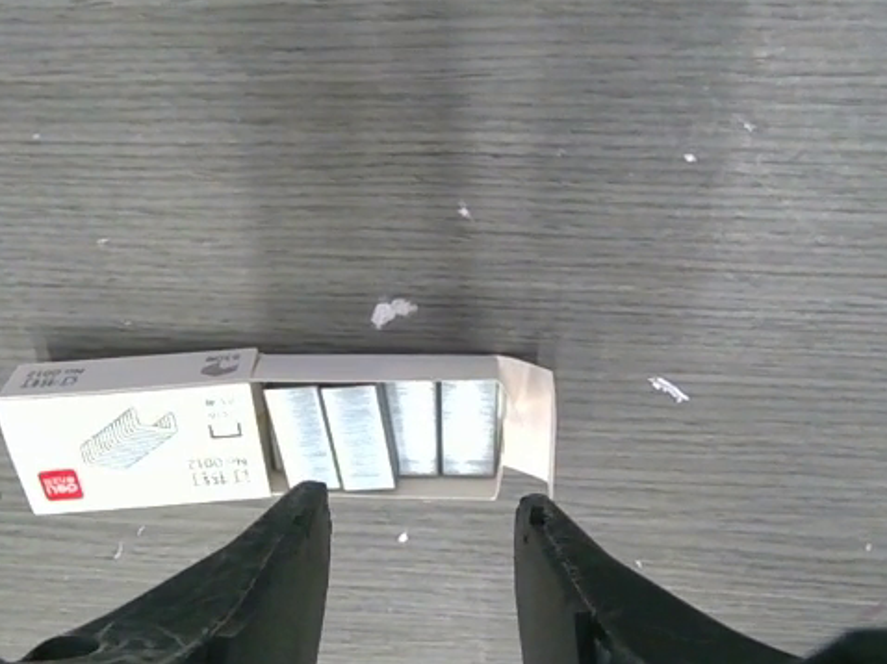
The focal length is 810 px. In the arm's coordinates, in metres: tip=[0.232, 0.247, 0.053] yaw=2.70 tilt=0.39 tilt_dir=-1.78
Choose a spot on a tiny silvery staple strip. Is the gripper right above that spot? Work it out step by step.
Tiny silvery staple strip: pixel (357, 414)
Spot straight below the gripper: (434, 426)
Offset right in the picture: about -0.016 m
Offset up in the picture: about 0.004 m
Picture right, in the arm's axes = (cos(yaw), sin(yaw)) = (cos(2.70), sin(2.70)) = (-0.904, 0.427)
Picture up, in the arm's axes = (-sin(yaw), cos(yaw)) = (-0.427, -0.904)
Move = offset right * picture right + offset up * picture up = -0.016 * (-0.904, 0.427) + 0.004 * (-0.427, -0.904) = (0.013, -0.010) m
Goal = tip + move = (0.232, 0.247) + (0.013, -0.010) = (0.245, 0.237) m
Length of the move = sqrt(0.013^2 + (-0.010)^2) = 0.016 m
Lined up (within 0.02 m)? 0.016 < 0.02, so yes
